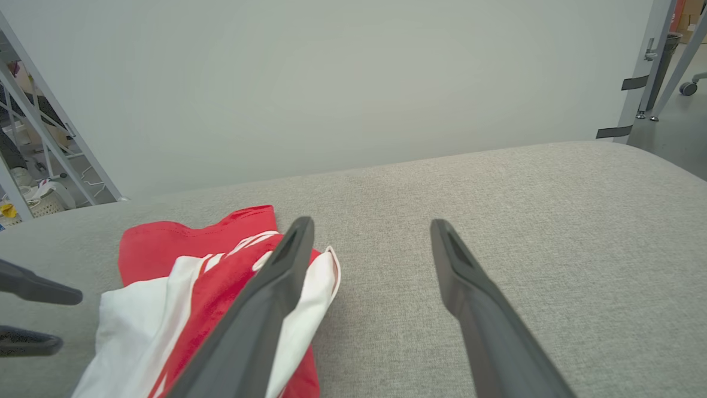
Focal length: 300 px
distance camera to the pale wall at pixel x=338, y=75 = 20 in
distance camera to point x=437, y=165 = 15 in
distance camera to point x=55, y=53 = 22 in
distance camera to point x=142, y=14 = 20 in
distance camera to point x=534, y=150 = 15 in
distance camera to point x=649, y=168 = 12 in
measured depth of point x=630, y=259 = 8 in
